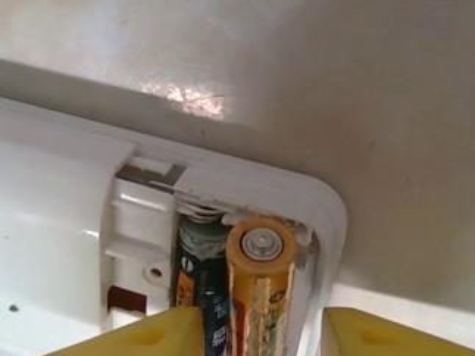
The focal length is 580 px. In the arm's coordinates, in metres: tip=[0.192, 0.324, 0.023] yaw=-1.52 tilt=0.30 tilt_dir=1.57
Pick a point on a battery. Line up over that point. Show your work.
Battery: pixel (261, 246)
Where the gripper would land: (262, 335)
Gap right in the picture ≈ 0.001 m
Gap up in the picture ≈ 0.019 m
Picture right, in the arm's axes = (cos(yaw), sin(yaw)) = (cos(-1.52), sin(-1.52)) = (0.051, -0.999)
Picture up, in the arm's axes = (-sin(yaw), cos(yaw)) = (0.999, 0.051)
Move = gap right · picture right + gap up · picture up = 0.001 · (0.051, -0.999) + 0.019 · (0.999, 0.051) = (0.019, 0.000) m
Target = tip + move = (0.192, 0.324) + (0.019, 0.000) = (0.211, 0.324) m
Distance to move = √(0.019² + 0.000²) = 0.019 m
Lined up already (within 0.02 m)? 0.019 < 0.02, so yes
